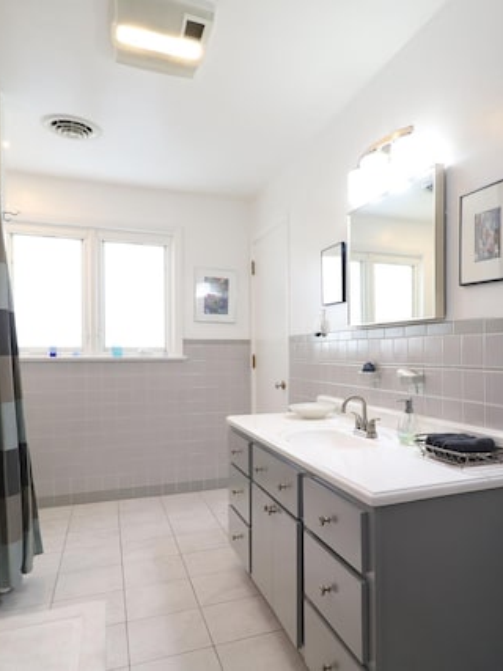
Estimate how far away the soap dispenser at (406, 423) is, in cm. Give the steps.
Opposite edges: (406, 398), (406, 444)
Actual size ≈ 18.8 cm
Size in pixels = 444 - 398 = 46 px
Focal length ≈ 440 px
Distance = focal length · actual size / size in pixels = 440 · 18.8 / 46 = 179.8 cm
